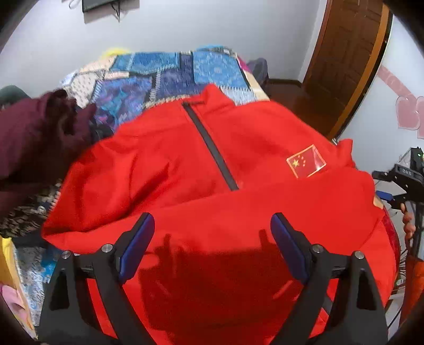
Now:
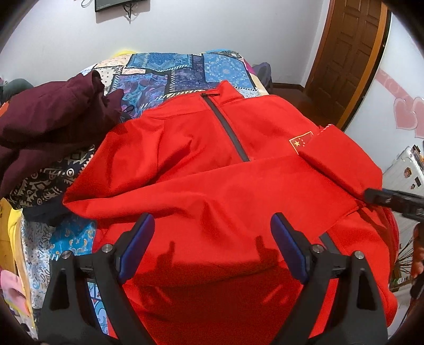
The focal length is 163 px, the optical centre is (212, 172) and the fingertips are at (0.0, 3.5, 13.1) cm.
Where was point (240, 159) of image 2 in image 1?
[226, 185]
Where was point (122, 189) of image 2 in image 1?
[94, 224]
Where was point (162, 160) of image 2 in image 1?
[135, 189]
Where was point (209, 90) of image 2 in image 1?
[194, 97]
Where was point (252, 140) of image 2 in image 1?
[241, 160]
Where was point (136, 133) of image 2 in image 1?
[107, 157]
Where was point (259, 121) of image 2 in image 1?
[251, 135]
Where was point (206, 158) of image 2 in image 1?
[185, 185]
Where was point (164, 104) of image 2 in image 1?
[141, 116]
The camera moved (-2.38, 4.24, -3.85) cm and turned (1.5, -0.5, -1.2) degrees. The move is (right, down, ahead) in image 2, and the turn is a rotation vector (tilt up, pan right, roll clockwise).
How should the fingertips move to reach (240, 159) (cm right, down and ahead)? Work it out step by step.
In image 1: (226, 185)
Lens distortion: small
With the camera's turn undone = (226, 185) rotated by (-1.5, 0.5, 1.2) degrees = (227, 190)
Parallax in y = 190 - 159 = 31 px
Pixels from centre = 190 - 172 = 18 px
Depth = (focal length · move down - pixels from centre · move ahead) / parallax = (163 · 4.24 - 18 · (-3.85)) / 31 = (691.12 - (-69.3)) / 31 = 760.42 / 31 = 24.5 cm
Right of the camera = (x - centre x) · depth / focal length = (240 - 212) · 24.5 / 163 = 4.2 cm
Down from the camera = (y - centre y) · depth / focal length = (159 - 172) · 24.5 / 163 = -2.0 cm
From the fingertips = (right, down, depth) - fingertips = (4.2, -2.0, 24.5) - (0.0, 3.5, 13.1) = (4.2, -5.5, 11.4) cm
Between the fingers? no
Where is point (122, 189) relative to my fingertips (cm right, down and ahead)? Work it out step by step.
In image 1: (94, 224)
Lens distortion: too large to triangulate
Depth by eye ≈ 19.4 cm
Right of the camera ≈ -12.1 cm
Down from the camera ≈ 2.3 cm
From the fingertips = (right, down, depth) - fingertips = (-12.1, 2.3, 19.4) - (0.0, 3.5, 13.1) = (-12.1, -1.2, 6.3) cm
Between the fingers? no
